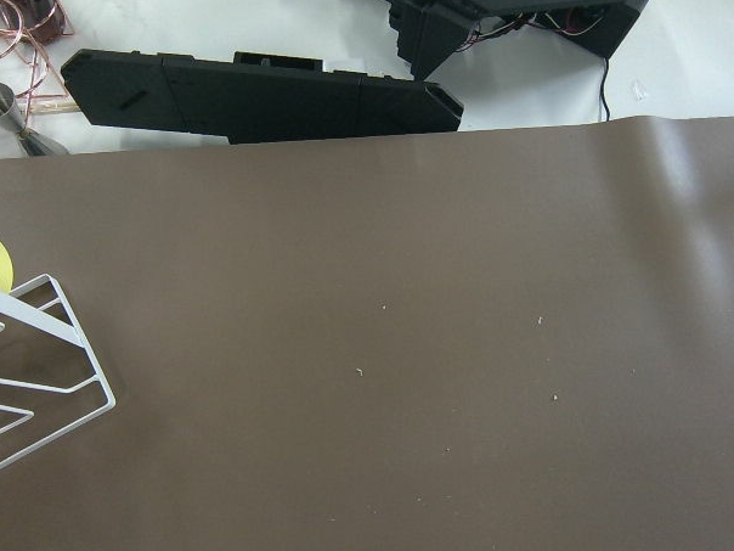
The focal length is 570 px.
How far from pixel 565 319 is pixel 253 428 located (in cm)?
30.2

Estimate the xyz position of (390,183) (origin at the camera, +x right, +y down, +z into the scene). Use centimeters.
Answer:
(2.3, -9.1, 55.9)

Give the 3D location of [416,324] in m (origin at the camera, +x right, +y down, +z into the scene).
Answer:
(0.045, 0.045, 0.519)

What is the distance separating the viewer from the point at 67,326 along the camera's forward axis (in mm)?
460

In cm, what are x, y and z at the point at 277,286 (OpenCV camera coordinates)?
(-8.2, 1.0, 51.9)

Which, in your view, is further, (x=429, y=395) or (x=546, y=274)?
(x=546, y=274)

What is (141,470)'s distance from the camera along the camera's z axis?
1.519ft

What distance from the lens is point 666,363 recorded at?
0.528m

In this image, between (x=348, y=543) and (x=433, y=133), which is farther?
(x=433, y=133)

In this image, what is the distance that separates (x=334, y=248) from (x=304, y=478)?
206mm

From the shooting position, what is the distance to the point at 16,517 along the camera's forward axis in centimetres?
44.5

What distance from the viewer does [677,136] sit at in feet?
1.970

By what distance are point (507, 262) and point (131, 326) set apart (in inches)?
13.78

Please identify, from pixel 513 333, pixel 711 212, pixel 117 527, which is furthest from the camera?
pixel 711 212

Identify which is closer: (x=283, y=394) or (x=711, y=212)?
(x=283, y=394)

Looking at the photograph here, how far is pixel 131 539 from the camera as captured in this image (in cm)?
44.7

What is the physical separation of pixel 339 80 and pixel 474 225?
7.40 inches

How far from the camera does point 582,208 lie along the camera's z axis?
56.8cm

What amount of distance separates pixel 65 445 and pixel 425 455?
30.1 centimetres

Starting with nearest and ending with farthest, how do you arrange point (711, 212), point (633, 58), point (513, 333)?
1. point (513, 333)
2. point (711, 212)
3. point (633, 58)

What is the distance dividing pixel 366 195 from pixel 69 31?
0.453 meters

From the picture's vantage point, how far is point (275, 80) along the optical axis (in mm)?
534

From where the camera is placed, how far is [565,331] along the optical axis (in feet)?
1.735
